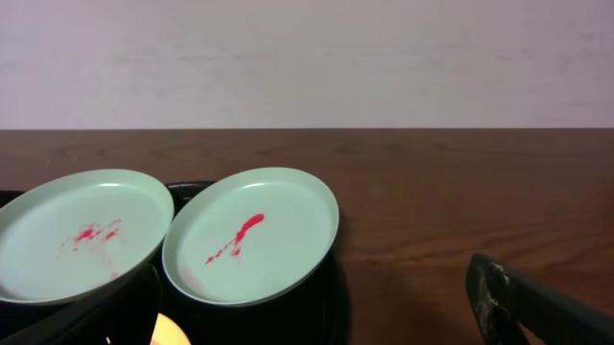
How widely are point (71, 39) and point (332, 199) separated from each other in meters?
0.58

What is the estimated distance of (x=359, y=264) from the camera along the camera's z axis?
31.3 centimetres

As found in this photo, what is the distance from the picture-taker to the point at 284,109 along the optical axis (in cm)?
60.3

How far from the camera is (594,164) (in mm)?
464

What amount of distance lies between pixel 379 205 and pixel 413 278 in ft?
0.38

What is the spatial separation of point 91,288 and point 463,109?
61.4 cm

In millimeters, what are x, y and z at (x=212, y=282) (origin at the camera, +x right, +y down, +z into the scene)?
(-84, 102, 286)

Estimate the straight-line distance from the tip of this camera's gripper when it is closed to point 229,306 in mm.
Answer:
179

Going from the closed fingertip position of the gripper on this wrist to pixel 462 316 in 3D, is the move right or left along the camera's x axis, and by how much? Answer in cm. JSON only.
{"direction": "right", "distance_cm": 13.3}

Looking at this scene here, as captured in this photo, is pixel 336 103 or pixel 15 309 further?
pixel 336 103

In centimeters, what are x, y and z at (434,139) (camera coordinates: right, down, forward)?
(23.0, -5.6, 55.0)

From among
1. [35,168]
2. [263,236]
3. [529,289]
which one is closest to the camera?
[529,289]

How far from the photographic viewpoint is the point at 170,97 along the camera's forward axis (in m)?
0.61

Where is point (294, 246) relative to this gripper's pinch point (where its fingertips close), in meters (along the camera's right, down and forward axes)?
(-0.010, 0.041, 0.217)

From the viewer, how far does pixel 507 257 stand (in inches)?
12.30

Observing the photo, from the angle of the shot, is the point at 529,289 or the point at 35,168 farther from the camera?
the point at 35,168

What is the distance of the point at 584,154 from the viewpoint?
0.49 meters

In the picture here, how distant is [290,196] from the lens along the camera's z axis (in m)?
0.37

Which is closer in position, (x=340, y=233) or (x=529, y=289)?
(x=529, y=289)

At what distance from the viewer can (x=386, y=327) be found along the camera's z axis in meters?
0.25

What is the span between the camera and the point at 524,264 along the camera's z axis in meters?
0.30

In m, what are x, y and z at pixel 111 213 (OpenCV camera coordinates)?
(-0.226, 0.049, 0.362)

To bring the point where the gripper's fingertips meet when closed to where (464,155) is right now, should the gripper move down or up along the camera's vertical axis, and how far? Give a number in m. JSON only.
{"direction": "up", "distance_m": 0.060}

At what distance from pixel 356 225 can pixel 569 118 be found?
497mm

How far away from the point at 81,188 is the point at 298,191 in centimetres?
27.2

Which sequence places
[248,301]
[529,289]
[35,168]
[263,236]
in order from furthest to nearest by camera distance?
[35,168], [263,236], [248,301], [529,289]

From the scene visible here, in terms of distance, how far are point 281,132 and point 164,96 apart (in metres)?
0.24
